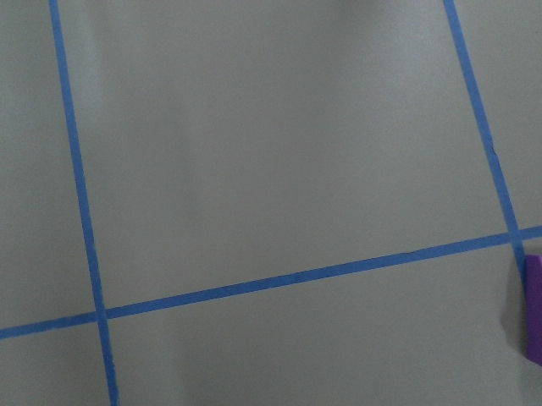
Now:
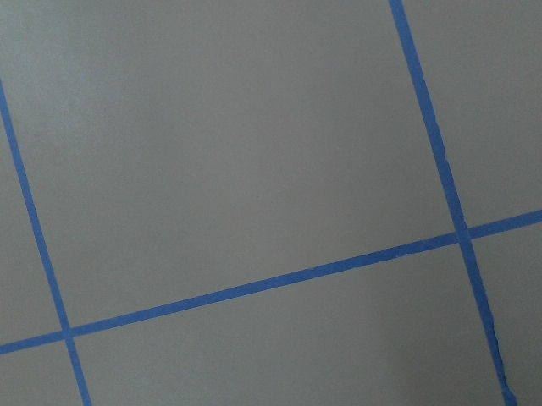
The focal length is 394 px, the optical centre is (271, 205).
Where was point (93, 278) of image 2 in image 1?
out of view
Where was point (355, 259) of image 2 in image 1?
[13, 328]
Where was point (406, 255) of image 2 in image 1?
[54, 328]
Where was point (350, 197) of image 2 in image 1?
[16, 271]
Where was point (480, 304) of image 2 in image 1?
[109, 379]
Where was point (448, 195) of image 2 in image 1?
[94, 278]
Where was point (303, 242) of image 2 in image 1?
out of view
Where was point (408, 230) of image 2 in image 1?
[59, 306]
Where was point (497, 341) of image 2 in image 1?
out of view
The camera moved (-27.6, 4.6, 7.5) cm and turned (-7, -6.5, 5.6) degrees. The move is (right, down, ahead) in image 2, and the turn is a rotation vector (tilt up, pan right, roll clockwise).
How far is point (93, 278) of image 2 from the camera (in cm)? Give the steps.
Match in image 1: out of view, so can't triangulate
Estimated depth: about 40.6 cm
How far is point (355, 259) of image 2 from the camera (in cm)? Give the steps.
Match in image 1: (13, 328)
Lens distortion: small
Corrected for the turn = (13, 328) rotated by (7, 6.5, -5.6) degrees = (89, 291)
Shift in x = 89 - 355 = -266 px
Pixels from centre = 89 - 271 = -182 px
Depth = (focal length * move right - pixels from centre * move ahead) / shift = (394 * (-27.6) - (-182) * 7.5) / (-266) = (-10874.4 - (-1365)) / (-266) = -9509.4 / (-266) = 35.7 cm
